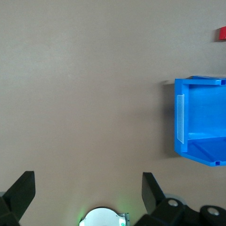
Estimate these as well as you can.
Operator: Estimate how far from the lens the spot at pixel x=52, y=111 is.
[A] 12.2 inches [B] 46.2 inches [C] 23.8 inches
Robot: [C]
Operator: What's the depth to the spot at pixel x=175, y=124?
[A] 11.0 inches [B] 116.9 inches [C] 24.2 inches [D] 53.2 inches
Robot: [C]
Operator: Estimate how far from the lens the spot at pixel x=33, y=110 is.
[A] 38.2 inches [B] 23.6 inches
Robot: [B]
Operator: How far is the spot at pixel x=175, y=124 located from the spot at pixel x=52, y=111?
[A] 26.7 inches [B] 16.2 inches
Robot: [B]
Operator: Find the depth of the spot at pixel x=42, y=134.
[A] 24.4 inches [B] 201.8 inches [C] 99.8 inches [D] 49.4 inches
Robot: [A]
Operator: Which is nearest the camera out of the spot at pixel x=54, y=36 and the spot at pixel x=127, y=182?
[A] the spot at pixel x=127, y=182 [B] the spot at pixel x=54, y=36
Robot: [B]
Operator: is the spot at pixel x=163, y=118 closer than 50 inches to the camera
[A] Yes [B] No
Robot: [A]
